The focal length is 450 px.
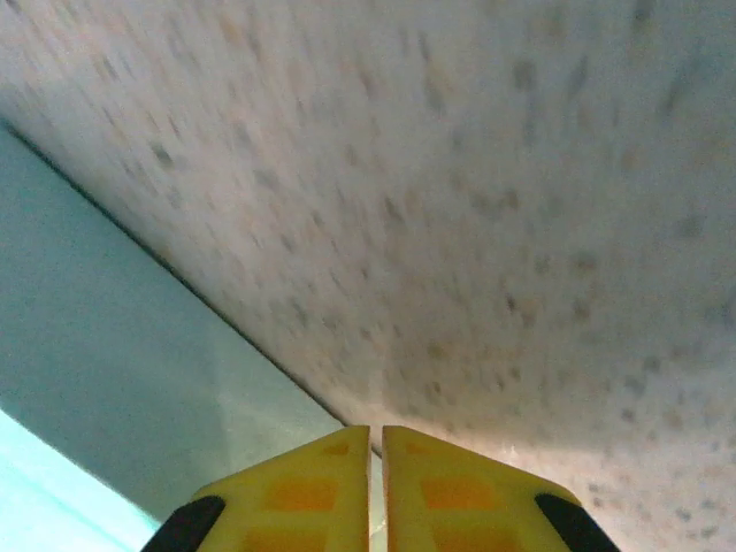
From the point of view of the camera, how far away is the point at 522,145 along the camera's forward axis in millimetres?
50

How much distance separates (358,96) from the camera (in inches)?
2.14

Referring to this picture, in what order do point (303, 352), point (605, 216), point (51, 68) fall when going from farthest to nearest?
point (303, 352) > point (51, 68) > point (605, 216)

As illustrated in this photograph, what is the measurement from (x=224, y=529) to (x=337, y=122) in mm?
54

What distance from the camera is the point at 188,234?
0.089 m

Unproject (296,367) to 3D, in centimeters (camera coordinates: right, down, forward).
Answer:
(-1.7, 2.0, 10.6)

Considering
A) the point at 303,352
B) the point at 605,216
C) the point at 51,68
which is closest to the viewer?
the point at 605,216

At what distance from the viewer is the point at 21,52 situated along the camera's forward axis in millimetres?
75

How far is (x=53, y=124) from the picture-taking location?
8.5 centimetres

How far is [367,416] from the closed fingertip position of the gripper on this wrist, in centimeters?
1.4

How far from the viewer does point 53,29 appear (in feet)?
0.225

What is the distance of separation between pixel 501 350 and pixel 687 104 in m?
0.042

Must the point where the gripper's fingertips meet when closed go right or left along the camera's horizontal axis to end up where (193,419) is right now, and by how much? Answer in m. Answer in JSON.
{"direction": "left", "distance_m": 0.036}

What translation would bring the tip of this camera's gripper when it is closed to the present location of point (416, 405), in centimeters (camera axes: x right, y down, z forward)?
(0.8, -0.9, 0.1)

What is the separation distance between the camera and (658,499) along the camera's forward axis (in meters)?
0.080

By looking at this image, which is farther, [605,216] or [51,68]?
[51,68]

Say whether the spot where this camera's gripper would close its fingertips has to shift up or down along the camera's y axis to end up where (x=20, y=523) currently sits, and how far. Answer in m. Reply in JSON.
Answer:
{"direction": "down", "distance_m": 0.058}

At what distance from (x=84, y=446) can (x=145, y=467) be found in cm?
1.1

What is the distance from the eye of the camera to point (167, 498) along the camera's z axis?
79 mm

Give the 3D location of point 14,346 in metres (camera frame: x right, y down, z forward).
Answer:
(-0.059, 0.011, 0.074)

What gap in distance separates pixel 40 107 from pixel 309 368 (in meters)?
0.073

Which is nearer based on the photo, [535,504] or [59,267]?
[535,504]

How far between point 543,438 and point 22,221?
10.6 cm

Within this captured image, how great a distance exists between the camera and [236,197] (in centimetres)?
7.6

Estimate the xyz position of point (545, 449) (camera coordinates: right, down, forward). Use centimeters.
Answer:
(3.3, 3.2, 8.4)

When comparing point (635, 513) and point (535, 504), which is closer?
point (535, 504)
